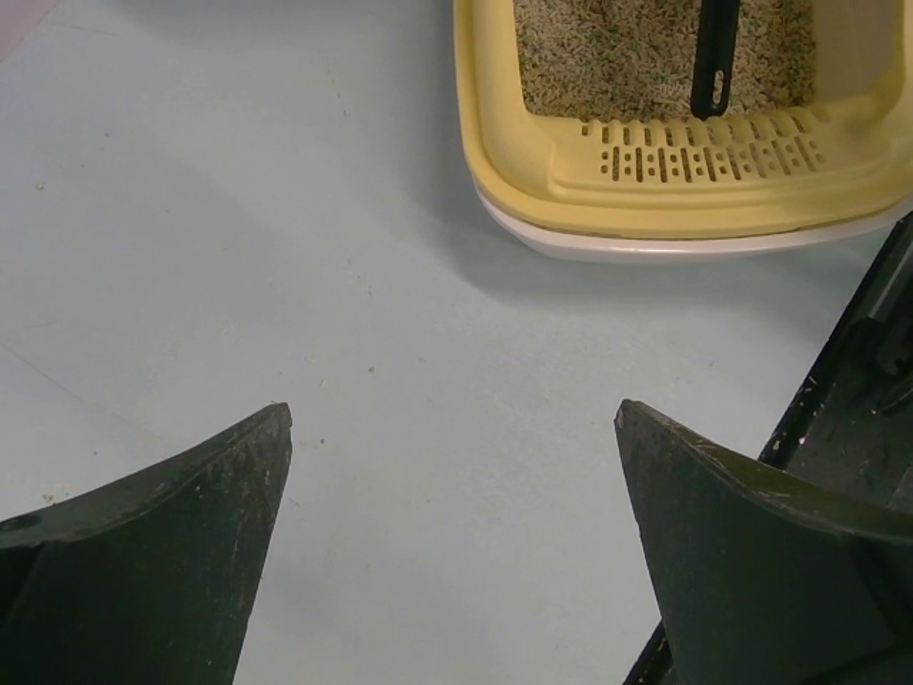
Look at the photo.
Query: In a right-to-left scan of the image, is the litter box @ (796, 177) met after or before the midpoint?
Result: Before.
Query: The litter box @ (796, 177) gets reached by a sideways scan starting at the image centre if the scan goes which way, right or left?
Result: Right.
